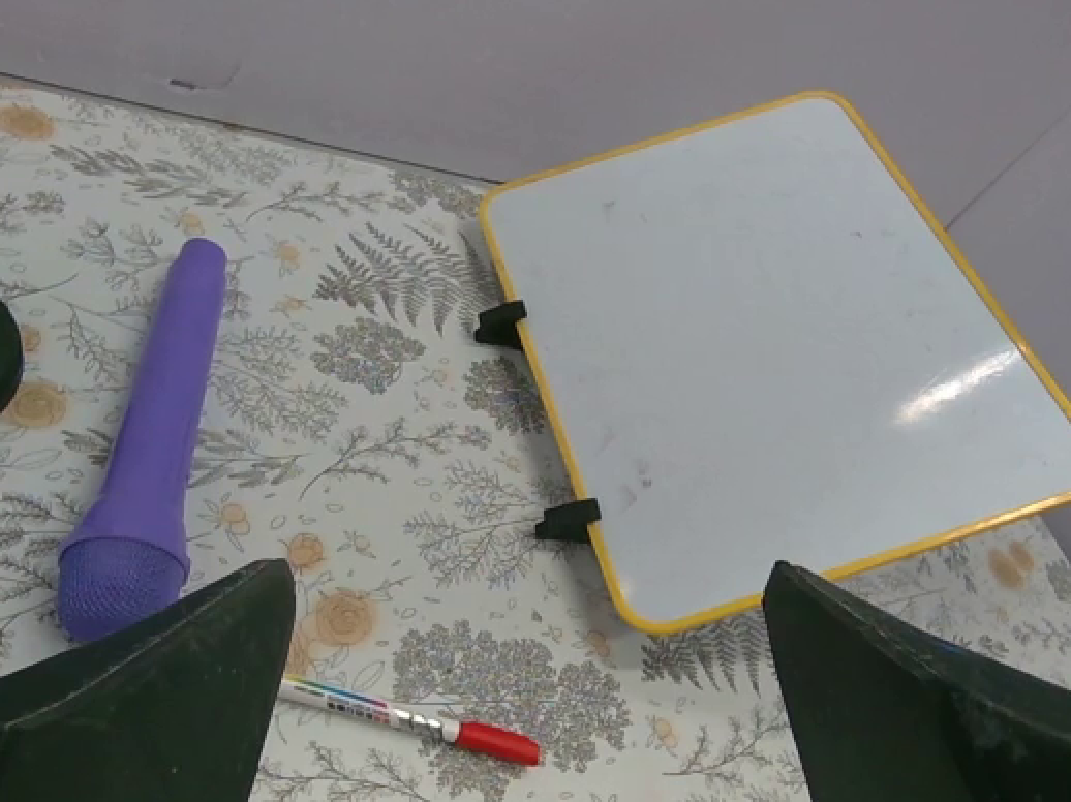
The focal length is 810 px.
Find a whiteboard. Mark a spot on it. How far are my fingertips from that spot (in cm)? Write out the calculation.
Where the fingertips would meet: at (530, 581), depth ≈ 14.9 cm
Whiteboard: at (782, 373), depth ≈ 48.3 cm
Forward = object depth - fingertip depth = 48.3 - 14.9 = 33.4 cm
Right of the fingertips ≈ 14.7 cm
Down from the fingertips ≈ -8.3 cm
Straight-line distance = √(forward² + right² + down²) = √(33.4² + 14.7² + (-8.3)²) = 37.4 cm
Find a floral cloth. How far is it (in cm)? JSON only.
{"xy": [377, 449], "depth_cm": 45.2}
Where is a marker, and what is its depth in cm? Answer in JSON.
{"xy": [482, 738], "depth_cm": 37.6}
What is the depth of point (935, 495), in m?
0.436
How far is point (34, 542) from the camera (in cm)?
34.3
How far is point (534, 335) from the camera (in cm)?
51.9
